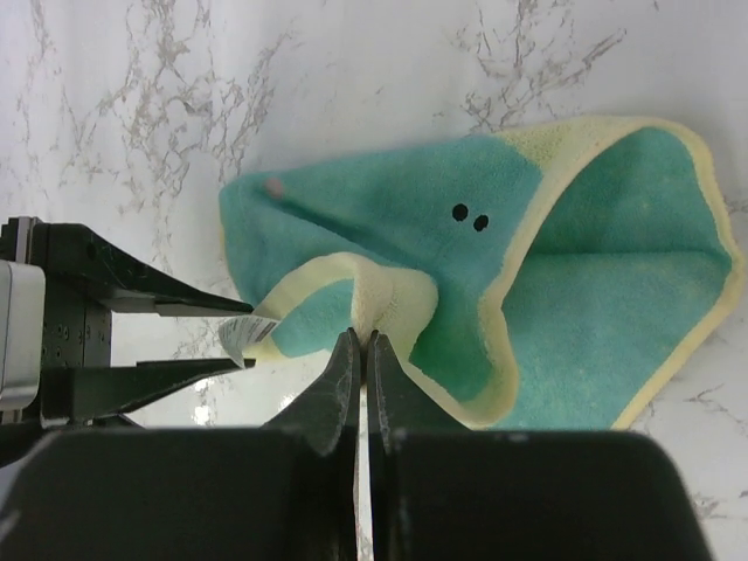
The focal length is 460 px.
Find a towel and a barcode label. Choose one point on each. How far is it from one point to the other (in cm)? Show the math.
Towel: at (544, 269), depth ~ 21.5 cm
Barcode label: at (240, 332), depth ~ 26.1 cm
Difference in the image plane ~ 16.0 cm
Depth difference = 26.1 - 21.5 = 4.6 cm
Total distance = sqrt(difference in the image plane**2 + depth difference**2) = sqrt(16.0**2 + 4.6**2) = 16.6 cm
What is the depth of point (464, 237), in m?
0.23
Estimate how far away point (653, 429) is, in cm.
21.4
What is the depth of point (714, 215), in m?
0.18
